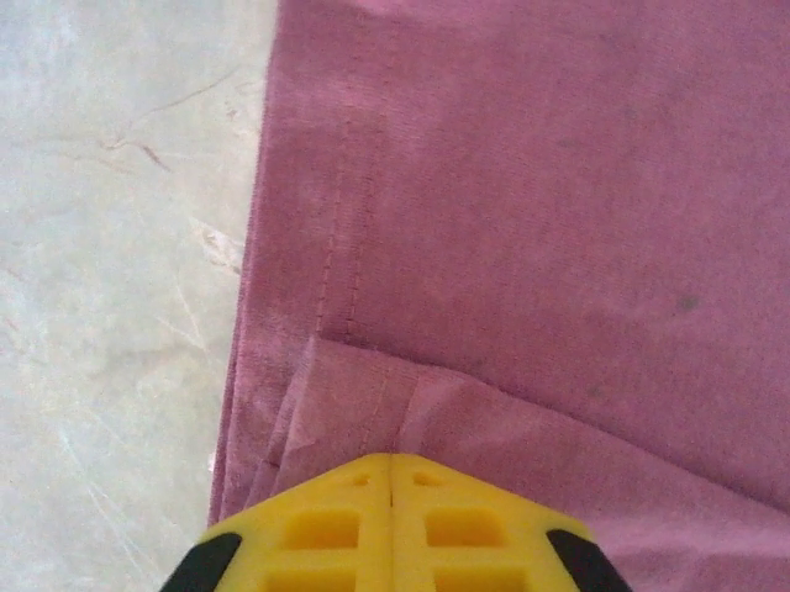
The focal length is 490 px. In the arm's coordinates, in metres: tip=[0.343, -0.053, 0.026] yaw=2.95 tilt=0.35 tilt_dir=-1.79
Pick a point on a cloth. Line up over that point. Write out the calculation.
Cloth: pixel (527, 197)
Spot straight below the gripper: (391, 462)
Error right in the image ≈ 0.026 m
Error up in the image ≈ 0.054 m
Image right, in the arm's axes = (cos(yaw), sin(yaw)) = (cos(2.95), sin(2.95)) = (-0.982, 0.190)
Image up, in the arm's axes = (-sin(yaw), cos(yaw)) = (-0.190, -0.982)
Move = error right * image right + error up * image up = 0.026 * (-0.982, 0.190) + 0.054 * (-0.190, -0.982) = (-0.036, -0.048) m
Target = tip + move = (0.343, -0.053) + (-0.036, -0.048) = (0.307, -0.101) m
Distance to move = sqrt((-0.036)^2 + (-0.048)^2) = 0.060 m
Lined up before the move (within 0.02 m)? 0.060 >= 0.02, so no
